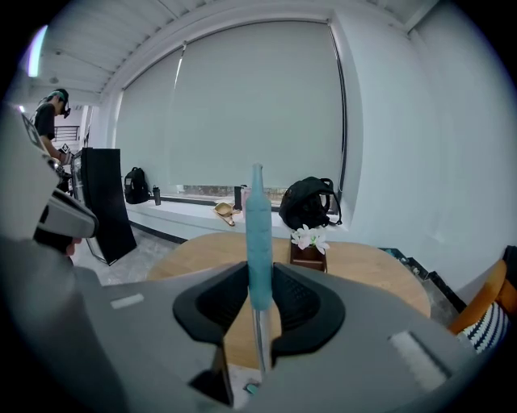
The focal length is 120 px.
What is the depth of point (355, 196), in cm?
72.4
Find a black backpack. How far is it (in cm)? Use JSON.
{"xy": [302, 206], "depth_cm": 74.6}
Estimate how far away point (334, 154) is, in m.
0.86
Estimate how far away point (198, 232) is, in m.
1.04
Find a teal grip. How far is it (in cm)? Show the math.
Position in the image: (259, 239)
Edges: (245, 237), (271, 237)
Size in the image = 271 - 245 = 26 px
Physical size ~ 2.1 cm
Distance = focal length * physical size / size in the image = 120 * 2.1 / 26 = 9.7 cm
